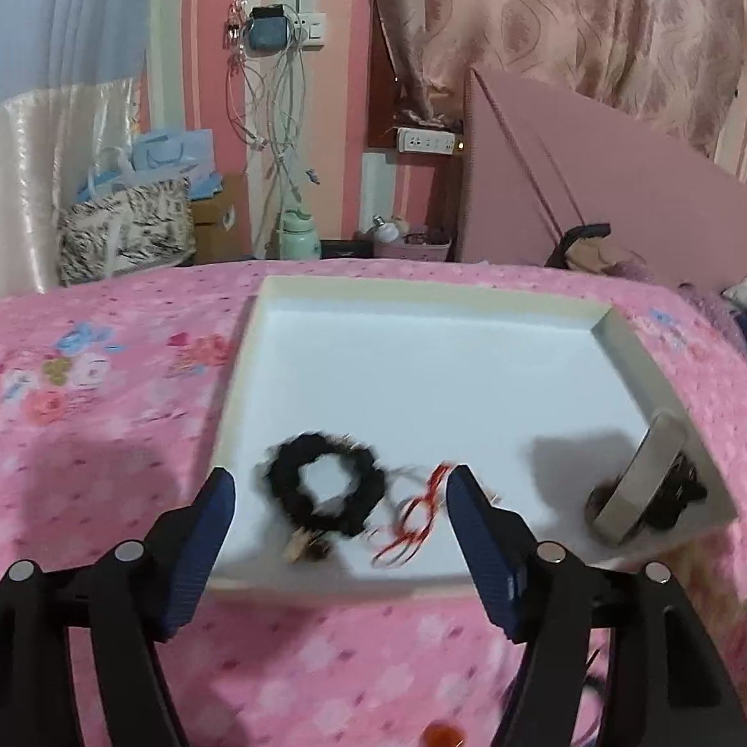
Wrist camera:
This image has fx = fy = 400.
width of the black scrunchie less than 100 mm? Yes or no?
yes
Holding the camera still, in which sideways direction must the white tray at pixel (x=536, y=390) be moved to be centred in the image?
left
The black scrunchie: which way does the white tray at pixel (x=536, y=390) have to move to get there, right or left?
left
